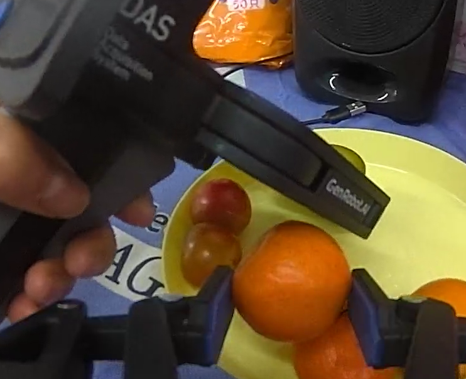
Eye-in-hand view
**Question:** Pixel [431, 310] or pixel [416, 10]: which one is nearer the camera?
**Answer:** Pixel [431, 310]

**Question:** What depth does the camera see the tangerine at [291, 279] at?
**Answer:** 4.9 inches

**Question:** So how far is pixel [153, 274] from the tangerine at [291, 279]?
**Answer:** 5.2 inches

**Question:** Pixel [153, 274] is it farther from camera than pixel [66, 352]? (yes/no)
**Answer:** Yes

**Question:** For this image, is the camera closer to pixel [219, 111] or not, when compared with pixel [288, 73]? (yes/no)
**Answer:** Yes

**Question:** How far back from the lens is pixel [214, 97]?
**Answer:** 4.6 inches

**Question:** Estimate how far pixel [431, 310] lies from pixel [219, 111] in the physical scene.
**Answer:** 2.8 inches

